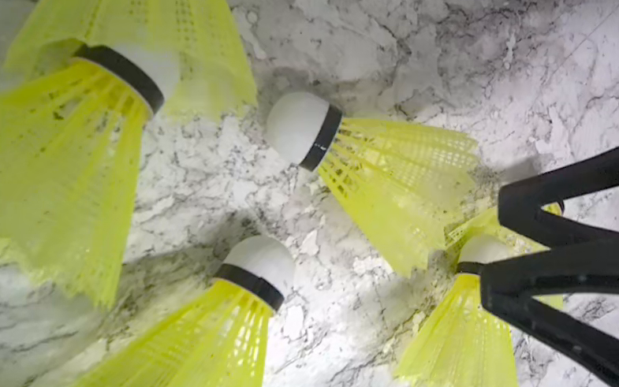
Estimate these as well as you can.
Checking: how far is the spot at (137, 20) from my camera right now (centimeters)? 15.3 cm
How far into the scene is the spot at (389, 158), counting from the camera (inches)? 8.2 in
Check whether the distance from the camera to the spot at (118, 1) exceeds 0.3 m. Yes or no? No
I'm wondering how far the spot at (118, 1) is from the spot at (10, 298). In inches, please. 3.8 in
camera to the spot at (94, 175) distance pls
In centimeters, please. 15.9 cm
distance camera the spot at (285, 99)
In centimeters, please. 21.1 cm
